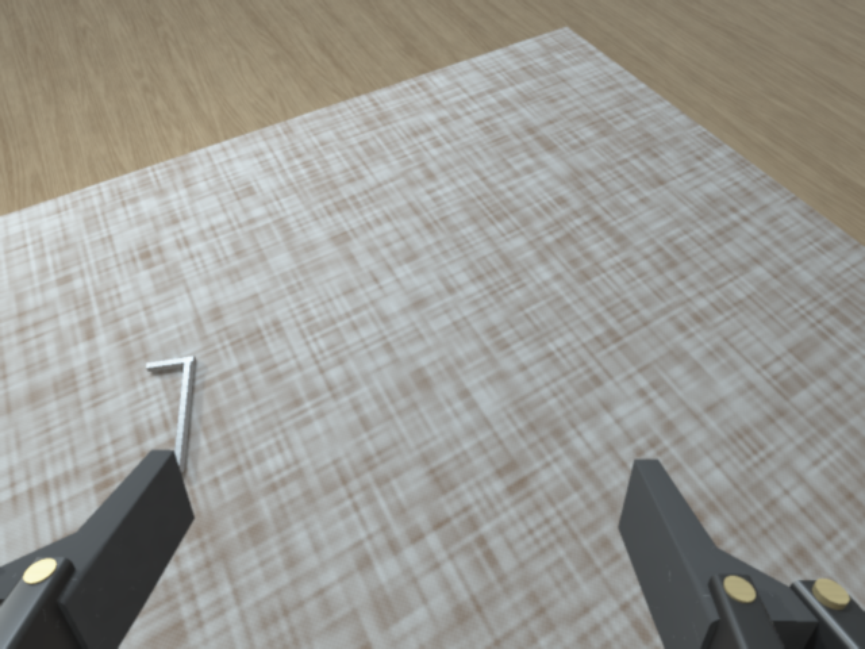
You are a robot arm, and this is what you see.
| fingertip proximity winner the spot at 864,381 vs the hex key | the hex key |
| the spot at 79,429 distance from fingertips | 20.2 centimeters |
| left/right shift for the spot at 644,210 | 13.6 centimeters right |
| the spot at 644,210 ahead of fingertips along the gripper's axis | 22.7 centimeters |
